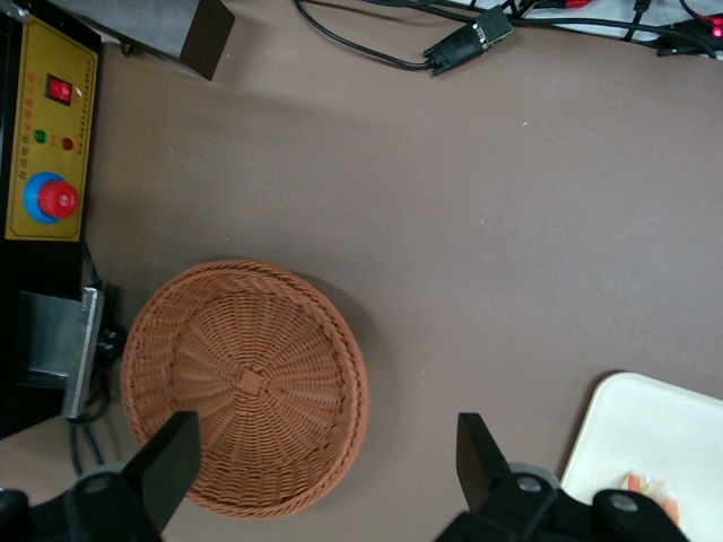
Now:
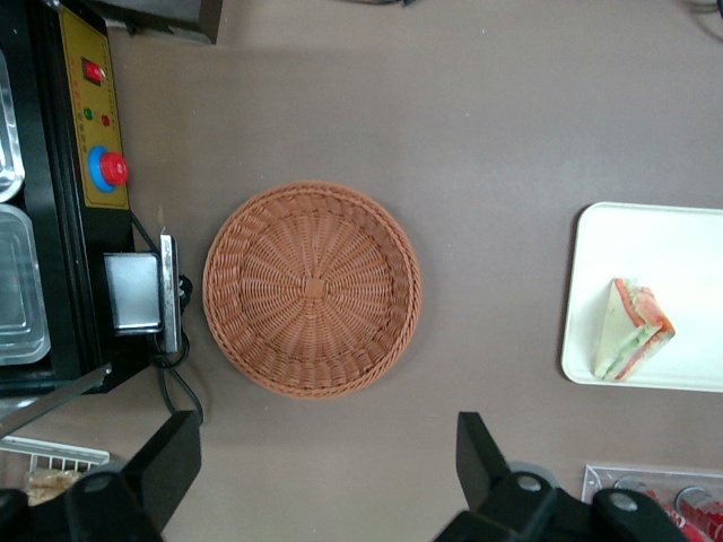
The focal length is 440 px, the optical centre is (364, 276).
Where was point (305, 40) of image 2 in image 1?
[309, 94]
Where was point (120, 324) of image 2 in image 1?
[32, 366]
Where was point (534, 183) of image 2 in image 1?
[549, 324]
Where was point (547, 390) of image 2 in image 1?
out of view
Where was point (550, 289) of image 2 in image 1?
[541, 461]
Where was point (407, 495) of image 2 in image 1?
out of view
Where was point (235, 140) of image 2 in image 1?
[207, 191]
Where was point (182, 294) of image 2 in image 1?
[110, 347]
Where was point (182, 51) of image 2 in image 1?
[174, 82]
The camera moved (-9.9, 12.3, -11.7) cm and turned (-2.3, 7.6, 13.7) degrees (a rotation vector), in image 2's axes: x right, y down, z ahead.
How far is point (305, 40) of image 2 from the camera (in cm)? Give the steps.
In image 1: (309, 94)
Lens distortion: small
Without the rotation = (309, 94) rotated by (2.3, -7.6, -13.7) degrees = (201, 93)
Disparity in x = 201 − 305 = -104 px
Pixels from centre = 201 − 364 = -163 px
Depth = (focal length × move right − pixels from centre × move ahead) / disparity = (440 × (-9.9) − (-163) × (-11.7)) / (-104) = (-4356 − 1907.1) / (-104) = -6263.1 / (-104) = 60.2 cm
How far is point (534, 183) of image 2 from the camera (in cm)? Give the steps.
In image 1: (549, 324)
Lens distortion: small
Without the rotation = (549, 324) rotated by (2.3, -7.6, -13.7) degrees = (487, 268)
Disparity in y = 268 − 183 = 85 px
Pixels from centre = 268 − 276 = -8 px
Depth = (focal length × move down − pixels from centre × move ahead) / disparity = (440 × 12.3 − (-8) × (-11.7)) / 85 = (5412 − 93.6) / 85 = 5318.4 / 85 = 62.6 cm
